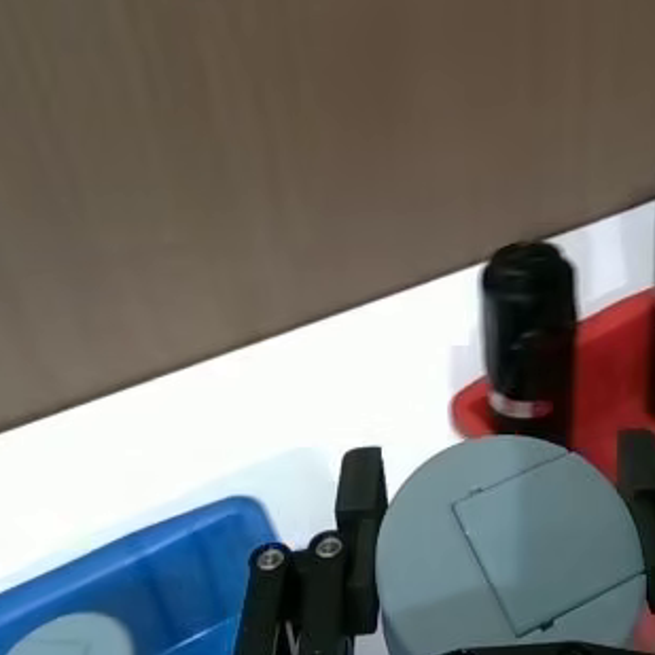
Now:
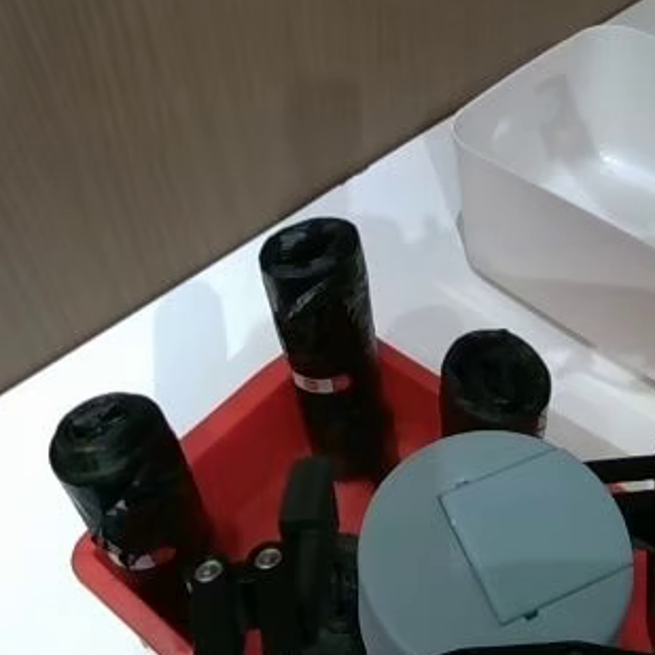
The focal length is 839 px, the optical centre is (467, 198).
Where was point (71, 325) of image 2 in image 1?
[436, 252]
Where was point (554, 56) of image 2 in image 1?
out of view
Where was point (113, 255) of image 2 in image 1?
[483, 197]
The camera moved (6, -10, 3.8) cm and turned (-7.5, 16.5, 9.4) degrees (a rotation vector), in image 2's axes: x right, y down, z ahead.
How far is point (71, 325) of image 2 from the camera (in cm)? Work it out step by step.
In image 1: (436, 252)
Lens distortion: small
With the camera's turn undone = (436, 252) rotated by (7.5, -16.5, -9.4) degrees = (186, 167)
Disparity in y = 167 - 325 = -158 px
Pixels from centre = 167 - 198 = -31 px
Depth = (focal length * move down - pixels from centre * move ahead) / disparity = (839 * (-10) - (-31) * 3.8) / (-158) = (-8390 - (-117.8)) / (-158) = -8272.2 / (-158) = 52.4 cm
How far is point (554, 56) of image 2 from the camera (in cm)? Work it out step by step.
In image 1: out of view, so can't triangulate
Estimated depth ≈ 60.4 cm
